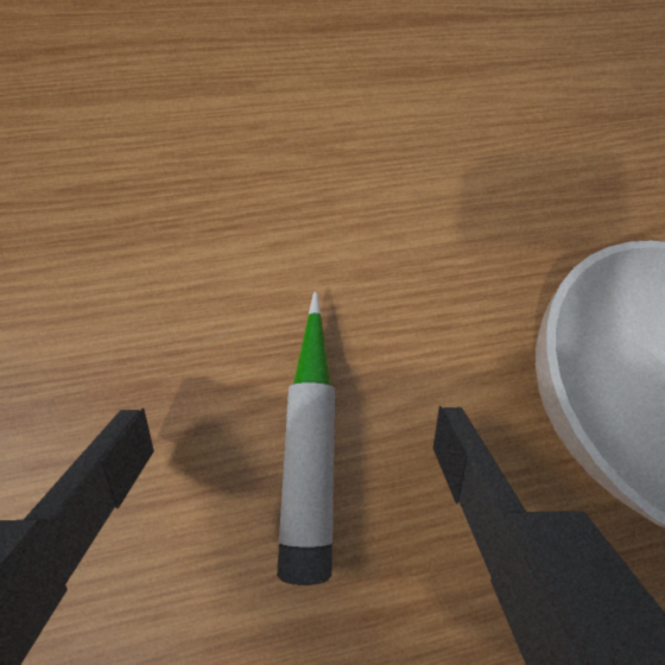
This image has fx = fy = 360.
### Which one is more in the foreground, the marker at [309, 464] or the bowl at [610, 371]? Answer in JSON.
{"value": "marker"}

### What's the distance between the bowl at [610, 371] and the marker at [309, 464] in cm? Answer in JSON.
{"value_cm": 13.4}

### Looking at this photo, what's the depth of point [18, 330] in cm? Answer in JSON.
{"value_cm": 15.0}

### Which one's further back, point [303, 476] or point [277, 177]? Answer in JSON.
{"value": "point [277, 177]"}

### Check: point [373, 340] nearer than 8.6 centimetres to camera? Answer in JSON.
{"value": false}

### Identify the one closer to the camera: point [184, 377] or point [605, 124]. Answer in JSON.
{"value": "point [184, 377]"}

